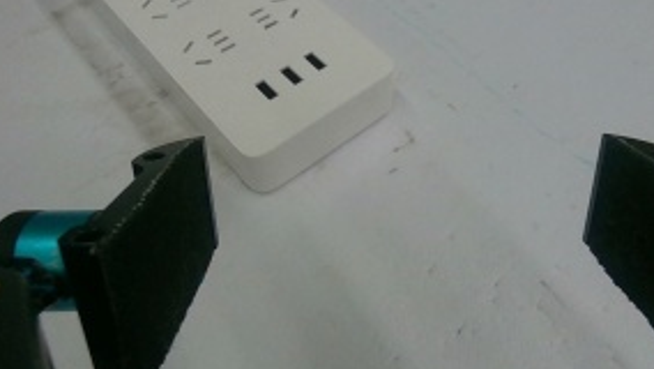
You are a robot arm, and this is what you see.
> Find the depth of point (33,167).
24.8 cm.
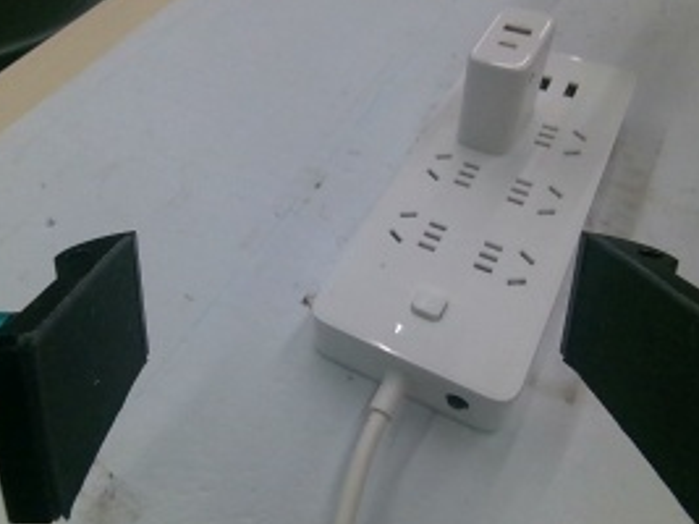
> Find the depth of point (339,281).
23.8 cm.
